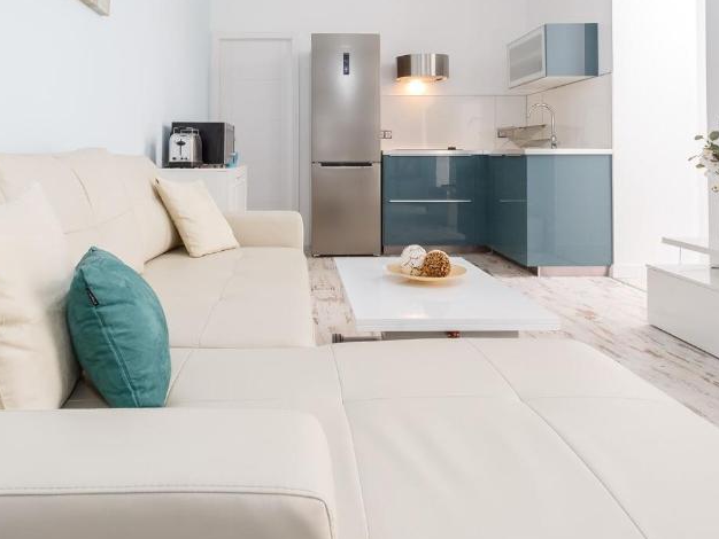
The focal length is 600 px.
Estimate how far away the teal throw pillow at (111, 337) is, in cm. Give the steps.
Edge pixels: (100, 248), (128, 407)
Physical size ≈ 25.0 cm
Size in the image = √((128 − 100)² + (407 − 248)²) = 161 px
Depth = focal length × physical size / size in the image = 600 × 25.0 / 161 = 93.2 cm
